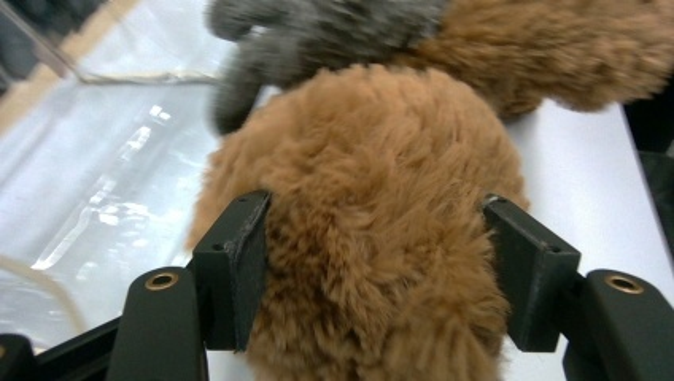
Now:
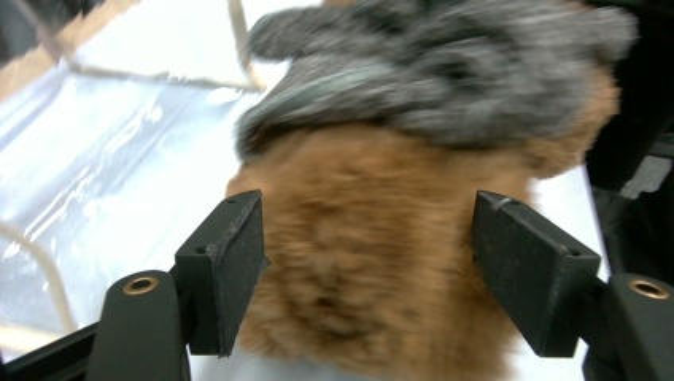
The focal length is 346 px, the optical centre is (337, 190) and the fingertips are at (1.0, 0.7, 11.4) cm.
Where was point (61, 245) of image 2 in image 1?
[81, 261]
